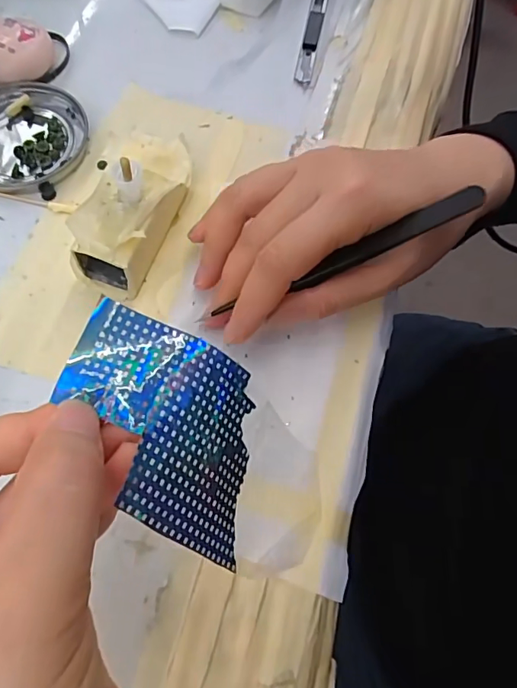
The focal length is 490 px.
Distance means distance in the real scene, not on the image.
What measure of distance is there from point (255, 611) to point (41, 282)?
18.8 cm

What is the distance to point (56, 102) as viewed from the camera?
292 mm

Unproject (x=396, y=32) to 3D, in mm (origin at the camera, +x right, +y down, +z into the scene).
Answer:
(90, -210, 338)

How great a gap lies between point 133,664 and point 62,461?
0.13m

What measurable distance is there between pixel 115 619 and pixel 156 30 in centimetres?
35.2

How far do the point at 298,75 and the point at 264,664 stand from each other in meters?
0.32

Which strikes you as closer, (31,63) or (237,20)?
(31,63)

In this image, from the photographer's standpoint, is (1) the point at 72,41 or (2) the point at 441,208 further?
(1) the point at 72,41

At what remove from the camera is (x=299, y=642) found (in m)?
0.20

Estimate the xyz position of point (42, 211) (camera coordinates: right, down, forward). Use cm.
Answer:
(-12.3, -7.6, 26.2)

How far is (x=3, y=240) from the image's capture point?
0.26 m

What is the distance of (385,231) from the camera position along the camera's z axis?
0.697 feet

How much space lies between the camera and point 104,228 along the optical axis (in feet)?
0.73

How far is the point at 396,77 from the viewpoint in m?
0.32

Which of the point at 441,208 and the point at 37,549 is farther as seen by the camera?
the point at 441,208

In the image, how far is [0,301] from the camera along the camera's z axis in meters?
0.24

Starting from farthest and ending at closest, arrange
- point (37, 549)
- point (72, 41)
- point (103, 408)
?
point (72, 41) → point (103, 408) → point (37, 549)

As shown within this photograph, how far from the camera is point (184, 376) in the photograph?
15.1cm

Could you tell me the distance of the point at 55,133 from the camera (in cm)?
28.1

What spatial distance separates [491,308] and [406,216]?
0.33 m

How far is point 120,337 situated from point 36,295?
12.2 cm

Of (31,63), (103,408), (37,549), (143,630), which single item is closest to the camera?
(37,549)

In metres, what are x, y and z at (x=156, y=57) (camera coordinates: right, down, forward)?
(-0.069, -0.192, 0.317)
